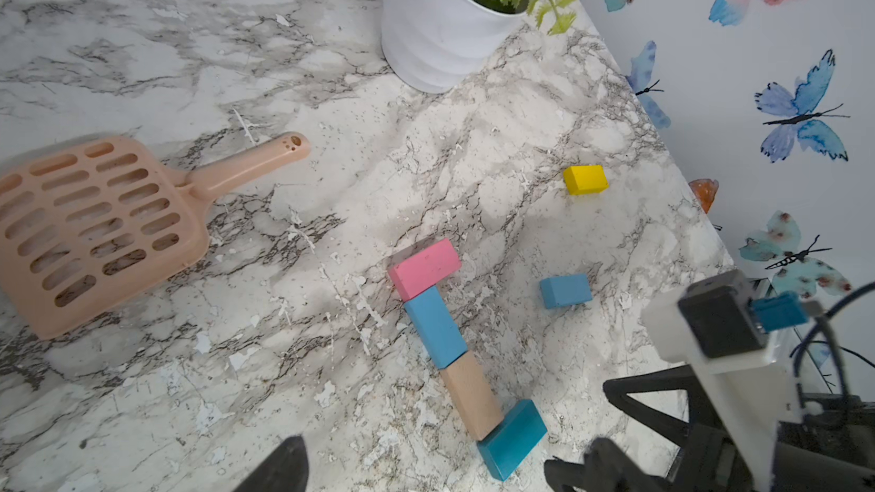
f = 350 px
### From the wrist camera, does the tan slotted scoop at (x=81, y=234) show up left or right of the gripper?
I'm going with left.

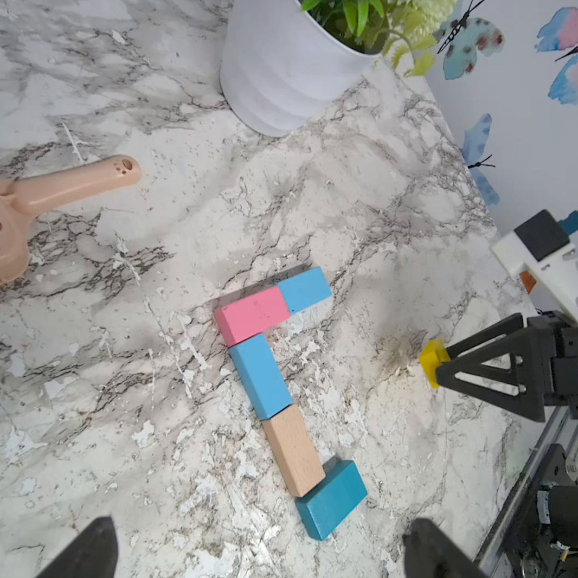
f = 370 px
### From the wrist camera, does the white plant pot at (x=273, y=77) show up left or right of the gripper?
I'm going with right.

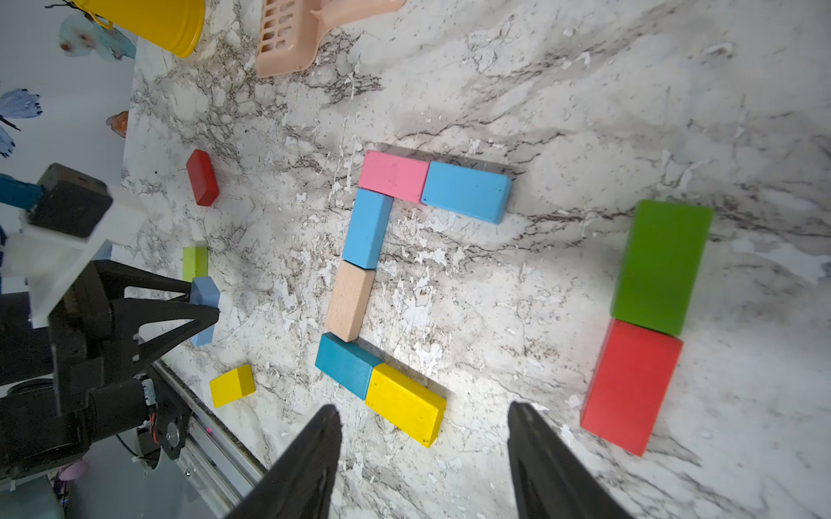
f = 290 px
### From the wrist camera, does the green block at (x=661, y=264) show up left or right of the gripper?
I'm going with right.

